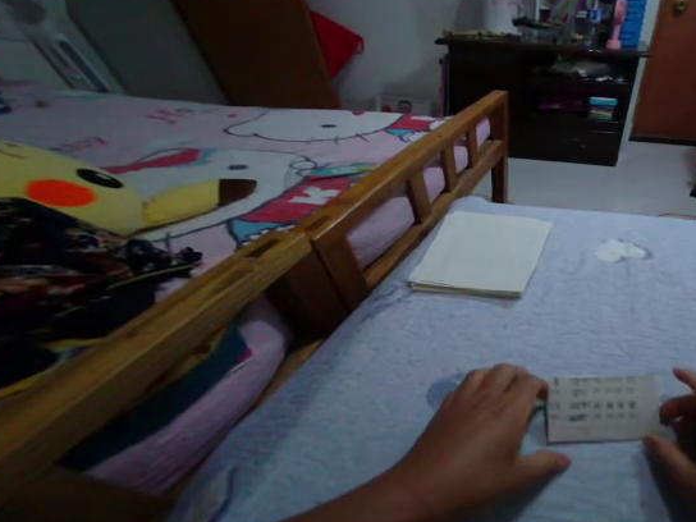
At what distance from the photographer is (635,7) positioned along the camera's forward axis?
3.939 ft

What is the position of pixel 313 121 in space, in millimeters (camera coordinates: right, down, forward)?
(-99, -560, 1337)

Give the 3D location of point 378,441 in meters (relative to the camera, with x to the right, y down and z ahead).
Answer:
(0.027, 0.192, 0.365)

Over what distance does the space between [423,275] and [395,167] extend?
0.836 feet

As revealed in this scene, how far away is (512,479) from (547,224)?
1.367 ft

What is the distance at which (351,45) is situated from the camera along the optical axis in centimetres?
240.0

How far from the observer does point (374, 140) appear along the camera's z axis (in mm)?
1141

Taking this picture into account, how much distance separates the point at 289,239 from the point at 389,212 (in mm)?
225

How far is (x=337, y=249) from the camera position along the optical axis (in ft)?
1.810

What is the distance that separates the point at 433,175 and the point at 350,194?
10.67 inches

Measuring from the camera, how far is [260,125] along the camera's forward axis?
1388 millimetres

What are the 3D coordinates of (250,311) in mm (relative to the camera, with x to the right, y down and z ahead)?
(-88, 67, 523)

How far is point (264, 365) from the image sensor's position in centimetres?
52.8

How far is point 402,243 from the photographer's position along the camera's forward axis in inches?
29.17

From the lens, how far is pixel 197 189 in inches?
36.92

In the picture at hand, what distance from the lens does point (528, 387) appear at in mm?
296

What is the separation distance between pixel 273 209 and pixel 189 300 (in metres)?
0.508

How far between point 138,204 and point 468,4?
185.1cm
